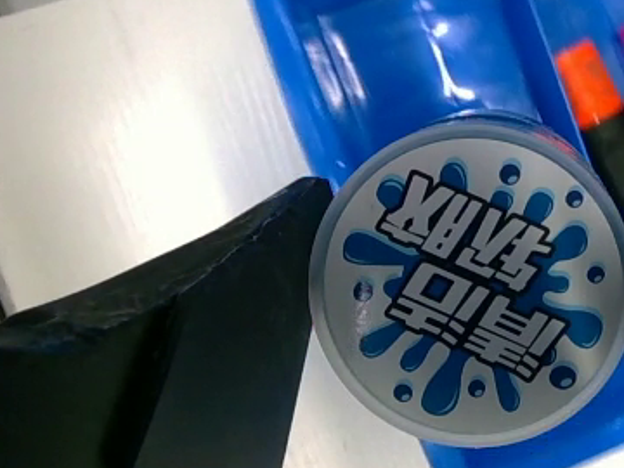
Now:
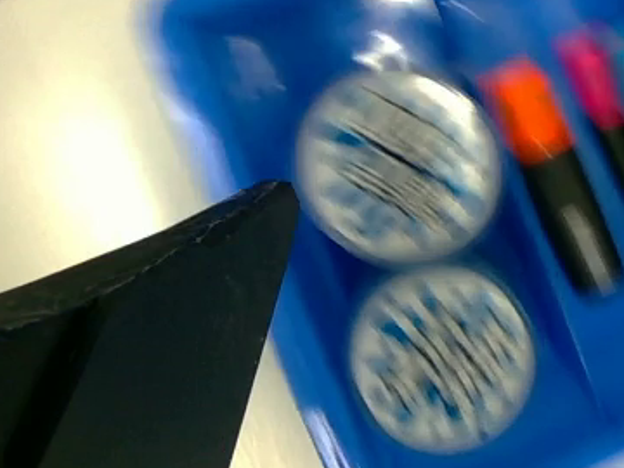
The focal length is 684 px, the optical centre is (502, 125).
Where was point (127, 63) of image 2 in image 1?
[219, 42]
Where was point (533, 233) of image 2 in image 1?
hidden
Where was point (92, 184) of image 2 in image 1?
[187, 152]
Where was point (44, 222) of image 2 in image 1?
[144, 187]
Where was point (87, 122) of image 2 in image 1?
[183, 95]
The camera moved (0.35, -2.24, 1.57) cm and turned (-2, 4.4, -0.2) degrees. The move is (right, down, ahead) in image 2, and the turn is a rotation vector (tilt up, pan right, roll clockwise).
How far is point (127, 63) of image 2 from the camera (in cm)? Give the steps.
Same point in image 1: (219, 42)
Lens distortion: small
Corrected for the turn = (219, 42) rotated by (2, -4.4, 0.2) degrees = (154, 13)
Shift in y = 13 - 63 = -50 px
Pixels from centre = 13 - 125 = -112 px
Depth = (focal length · move down - pixels from centre · move ahead) / shift = (684 · (-2.24) - (-112) · 1.57) / (-50) = (-1532.16 - (-175.84)) / (-50) = -1356.32 / (-50) = 27.1 cm
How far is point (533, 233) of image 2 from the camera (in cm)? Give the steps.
Same point in image 1: hidden, so can't triangulate
Depth by eye ≈ 25.6 cm
